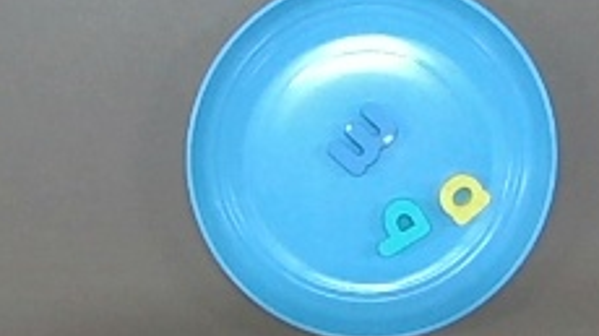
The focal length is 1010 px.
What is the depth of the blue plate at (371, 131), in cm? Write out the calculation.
Physical size ≈ 19.7 cm
Edge pixels: (188, 156), (556, 156)
Apparent size = 556 - 188 = 368 px
Distance = focal length * physical size / apparent size = 1010 * 19.7 / 368 = 54.1 cm
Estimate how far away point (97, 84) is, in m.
0.56
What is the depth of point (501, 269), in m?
0.55
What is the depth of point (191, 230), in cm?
57.3
